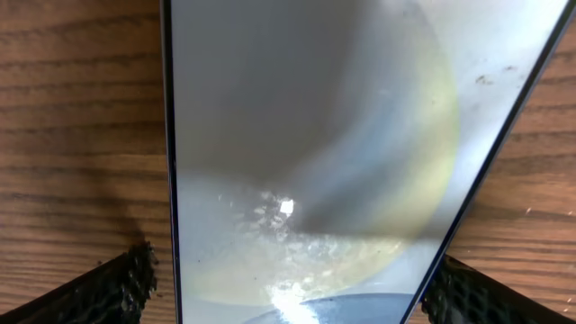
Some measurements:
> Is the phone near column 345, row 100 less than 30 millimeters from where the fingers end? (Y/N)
N.
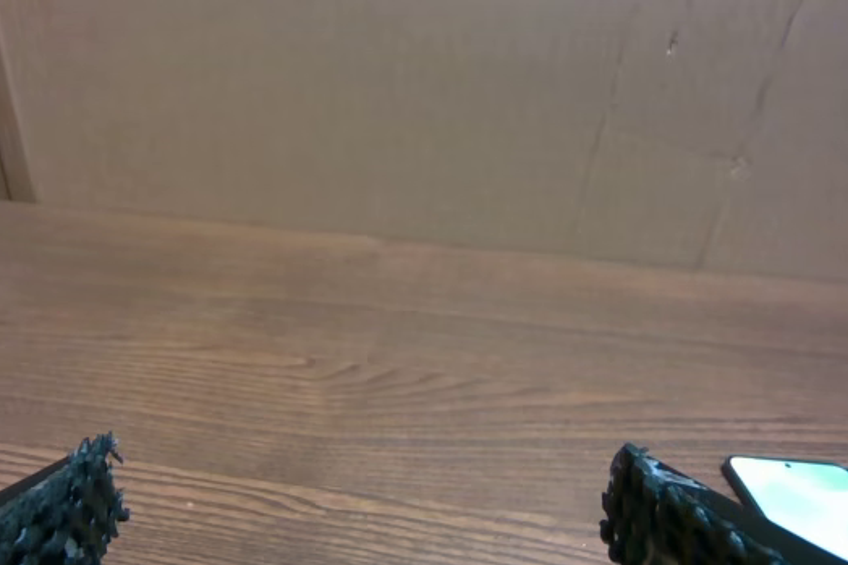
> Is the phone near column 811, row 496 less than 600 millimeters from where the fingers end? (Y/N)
Y.
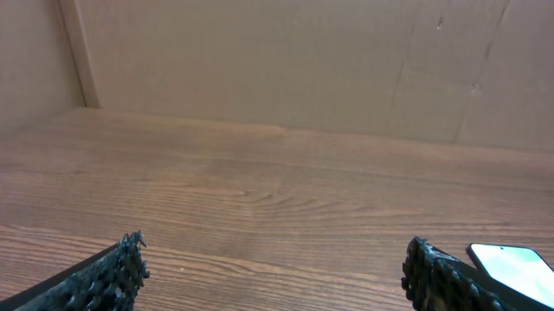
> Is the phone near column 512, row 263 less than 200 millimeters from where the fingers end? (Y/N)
N.
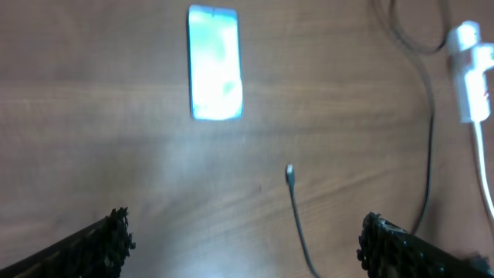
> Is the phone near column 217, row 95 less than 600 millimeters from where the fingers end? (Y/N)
Y.
